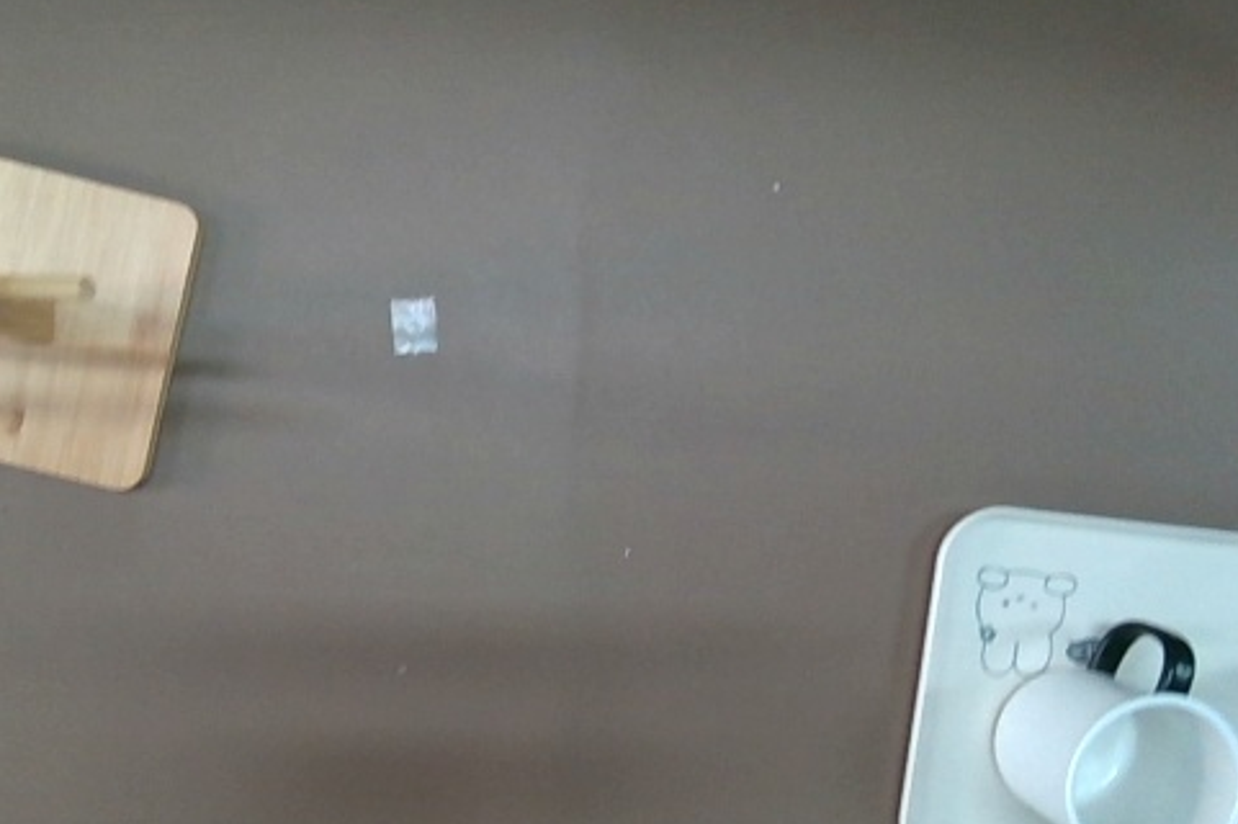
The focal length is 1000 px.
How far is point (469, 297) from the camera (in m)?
0.556
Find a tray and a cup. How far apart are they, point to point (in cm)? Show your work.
Tray: at (1030, 583), depth: about 57.6 cm
Cup: at (1138, 773), depth: about 57.9 cm
Offset across the image: about 13.0 cm
Depth offset = 57.9 - 57.6 = 0.3 cm
Straight-line distance = sqrt(offset across the image^2 + depth offset^2) = sqrt(13.0^2 + 0.3^2) = 13.0 cm
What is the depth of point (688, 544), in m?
0.569
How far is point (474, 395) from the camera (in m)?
0.560
